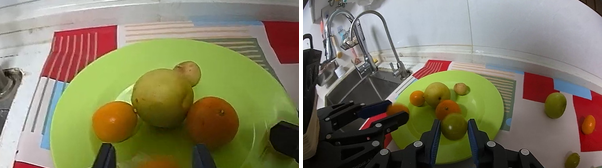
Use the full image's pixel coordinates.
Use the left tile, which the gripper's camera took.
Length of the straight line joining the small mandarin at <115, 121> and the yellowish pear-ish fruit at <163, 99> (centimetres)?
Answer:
roughly 4 cm
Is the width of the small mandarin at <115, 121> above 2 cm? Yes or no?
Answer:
Yes.
